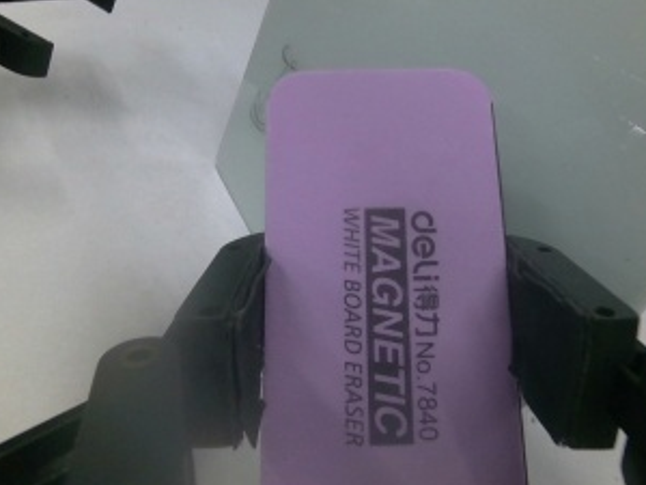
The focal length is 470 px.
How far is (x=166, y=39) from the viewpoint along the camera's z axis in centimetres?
40.4

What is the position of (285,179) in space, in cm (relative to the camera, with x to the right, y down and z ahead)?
(-0.7, -1.2, 9.3)

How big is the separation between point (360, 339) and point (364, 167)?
33 mm

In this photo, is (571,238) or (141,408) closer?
(141,408)

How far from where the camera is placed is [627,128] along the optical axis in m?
0.106

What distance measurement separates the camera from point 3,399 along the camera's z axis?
7.39 inches

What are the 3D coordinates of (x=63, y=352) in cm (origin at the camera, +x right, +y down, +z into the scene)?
(-11.0, 4.7, 20.3)

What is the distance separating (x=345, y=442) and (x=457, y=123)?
0.211 feet

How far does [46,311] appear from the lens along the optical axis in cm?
21.6

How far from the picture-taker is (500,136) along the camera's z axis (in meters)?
0.133

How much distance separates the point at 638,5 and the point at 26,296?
0.828 ft

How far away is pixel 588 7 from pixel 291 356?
0.363 feet

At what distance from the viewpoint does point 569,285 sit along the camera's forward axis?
0.243 ft

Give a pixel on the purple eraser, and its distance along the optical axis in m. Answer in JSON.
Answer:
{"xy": [382, 285], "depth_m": 0.088}

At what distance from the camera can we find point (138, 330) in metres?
0.211

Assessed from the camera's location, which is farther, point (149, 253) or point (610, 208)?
point (149, 253)

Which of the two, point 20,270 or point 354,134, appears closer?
point 354,134

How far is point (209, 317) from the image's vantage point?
70 millimetres
